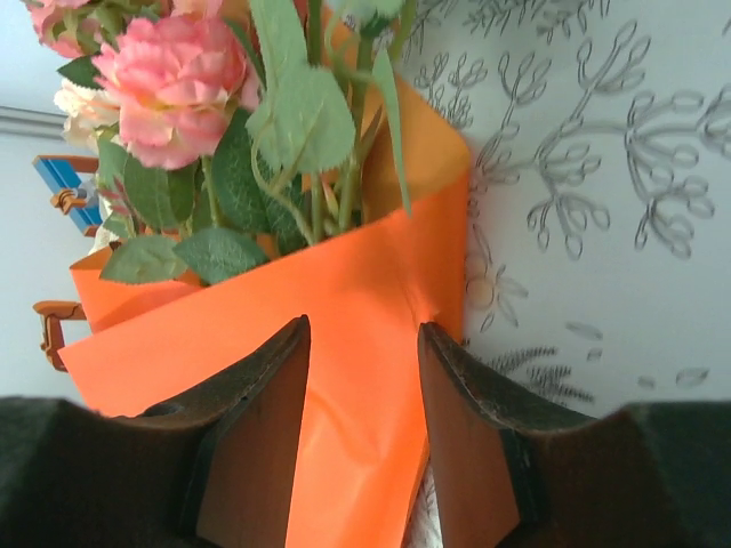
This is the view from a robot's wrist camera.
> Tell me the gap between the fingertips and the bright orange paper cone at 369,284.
~17 mm
